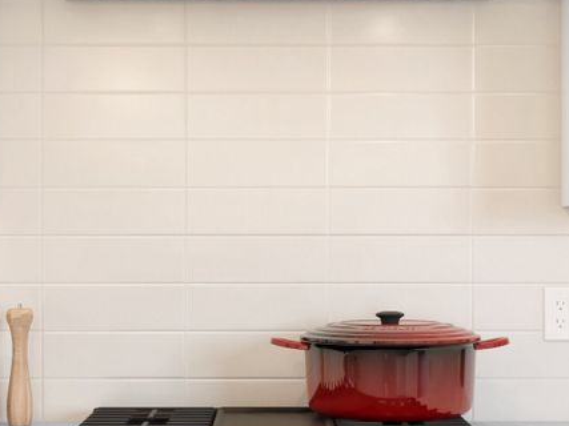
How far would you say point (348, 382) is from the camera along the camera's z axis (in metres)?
2.10

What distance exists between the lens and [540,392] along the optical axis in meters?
2.44

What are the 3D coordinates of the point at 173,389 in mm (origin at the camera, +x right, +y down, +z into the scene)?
(-259, 414, 2430)

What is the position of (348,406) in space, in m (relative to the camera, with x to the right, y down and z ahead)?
(0.13, 0.39, 2.11)

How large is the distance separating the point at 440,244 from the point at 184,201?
0.61 m

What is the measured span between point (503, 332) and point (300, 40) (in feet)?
2.73

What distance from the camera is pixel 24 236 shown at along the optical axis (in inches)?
95.8

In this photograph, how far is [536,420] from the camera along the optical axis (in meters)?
2.44

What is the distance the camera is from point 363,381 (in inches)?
82.1

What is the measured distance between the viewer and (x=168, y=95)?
2.44 metres

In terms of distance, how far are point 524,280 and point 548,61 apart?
0.51m

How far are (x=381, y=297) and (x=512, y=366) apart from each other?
35 cm

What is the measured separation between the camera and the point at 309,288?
2440mm

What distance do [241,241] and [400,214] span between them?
1.24 ft

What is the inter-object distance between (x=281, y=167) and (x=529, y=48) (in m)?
0.64

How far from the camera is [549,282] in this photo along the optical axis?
2450mm

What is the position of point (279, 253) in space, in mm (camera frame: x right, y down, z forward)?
(-13, 96, 2444)

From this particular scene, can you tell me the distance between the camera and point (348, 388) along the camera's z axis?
2.10 metres
